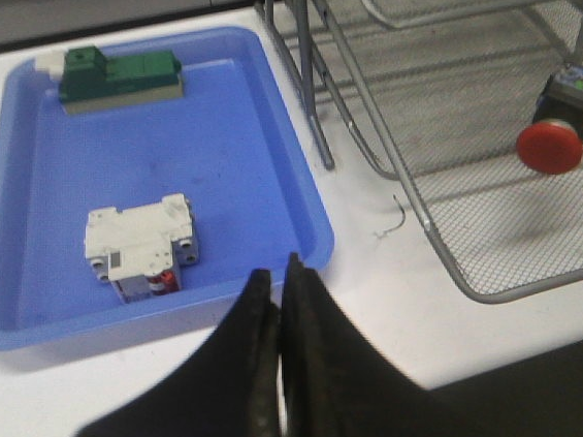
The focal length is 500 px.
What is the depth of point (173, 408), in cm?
6.4
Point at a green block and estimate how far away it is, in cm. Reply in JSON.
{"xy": [97, 83], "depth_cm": 49.6}
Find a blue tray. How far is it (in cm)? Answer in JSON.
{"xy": [219, 145], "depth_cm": 48.1}
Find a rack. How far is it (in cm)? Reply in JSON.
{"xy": [451, 50], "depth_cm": 54.6}
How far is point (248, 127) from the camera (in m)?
0.495
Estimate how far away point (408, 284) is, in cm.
37.9
